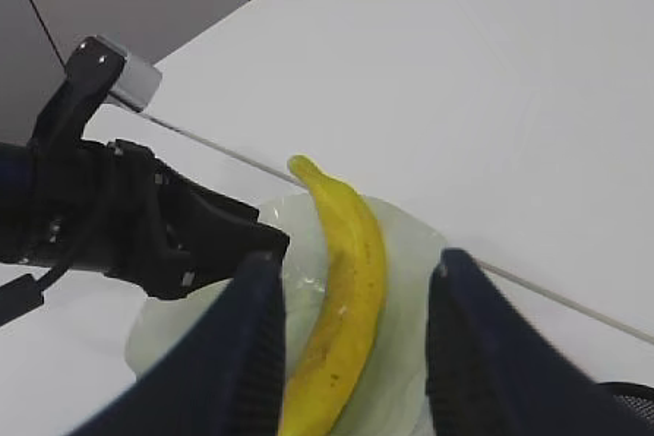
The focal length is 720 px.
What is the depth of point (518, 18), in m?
0.814
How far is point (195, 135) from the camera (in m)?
0.748
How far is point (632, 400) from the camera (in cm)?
33.5
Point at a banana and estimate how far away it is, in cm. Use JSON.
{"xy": [340, 310], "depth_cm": 47.3}
